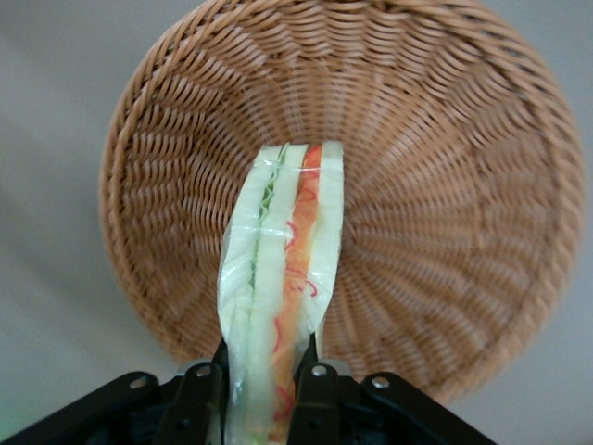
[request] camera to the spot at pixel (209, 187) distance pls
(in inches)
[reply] 10.4 in
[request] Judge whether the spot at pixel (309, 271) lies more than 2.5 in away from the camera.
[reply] yes
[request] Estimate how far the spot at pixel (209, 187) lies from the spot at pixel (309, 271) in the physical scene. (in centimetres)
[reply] 14.4 cm
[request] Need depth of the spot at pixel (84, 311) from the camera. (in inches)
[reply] 13.3 in
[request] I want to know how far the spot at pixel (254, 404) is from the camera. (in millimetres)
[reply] 127 mm
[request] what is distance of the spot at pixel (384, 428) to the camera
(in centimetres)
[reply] 10.3 cm
